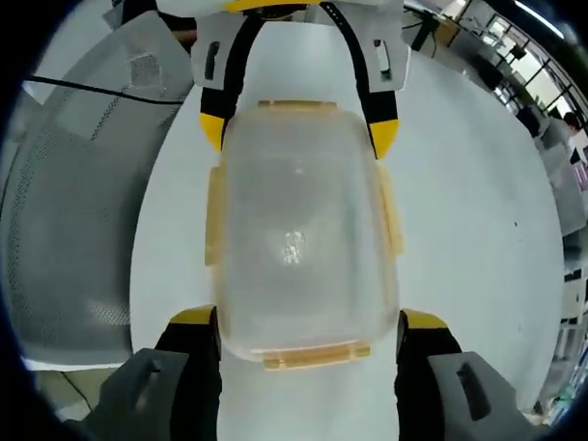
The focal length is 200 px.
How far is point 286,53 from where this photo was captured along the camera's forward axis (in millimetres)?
274

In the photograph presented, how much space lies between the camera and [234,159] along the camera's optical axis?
0.424 ft

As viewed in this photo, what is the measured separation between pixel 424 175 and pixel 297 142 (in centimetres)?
17.6

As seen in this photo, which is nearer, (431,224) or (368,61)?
(368,61)

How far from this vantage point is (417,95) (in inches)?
10.47

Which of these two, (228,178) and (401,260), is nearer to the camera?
(228,178)

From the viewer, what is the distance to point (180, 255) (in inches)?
6.91

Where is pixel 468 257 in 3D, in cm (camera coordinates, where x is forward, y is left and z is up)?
(18.7, -22.2, -4.7)

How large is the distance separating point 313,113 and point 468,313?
288mm

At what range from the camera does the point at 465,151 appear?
239 mm

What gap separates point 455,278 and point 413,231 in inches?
3.36

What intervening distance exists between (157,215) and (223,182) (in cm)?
12.1

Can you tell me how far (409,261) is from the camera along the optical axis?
18.3 cm

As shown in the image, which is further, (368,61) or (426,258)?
(426,258)

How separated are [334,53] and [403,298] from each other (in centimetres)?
41.0

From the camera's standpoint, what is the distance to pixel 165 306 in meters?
0.160

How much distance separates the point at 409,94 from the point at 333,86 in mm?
146

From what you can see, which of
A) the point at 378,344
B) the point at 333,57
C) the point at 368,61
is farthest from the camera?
the point at 333,57

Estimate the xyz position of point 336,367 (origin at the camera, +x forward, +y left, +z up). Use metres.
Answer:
(0.152, -0.038, -0.137)

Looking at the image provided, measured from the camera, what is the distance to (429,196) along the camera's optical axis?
206 mm

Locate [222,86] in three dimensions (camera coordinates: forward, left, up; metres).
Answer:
(0.104, 0.047, 0.085)

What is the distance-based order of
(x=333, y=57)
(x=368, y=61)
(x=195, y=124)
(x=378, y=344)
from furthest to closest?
(x=333, y=57) > (x=195, y=124) > (x=378, y=344) > (x=368, y=61)

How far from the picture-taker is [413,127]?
0.777ft
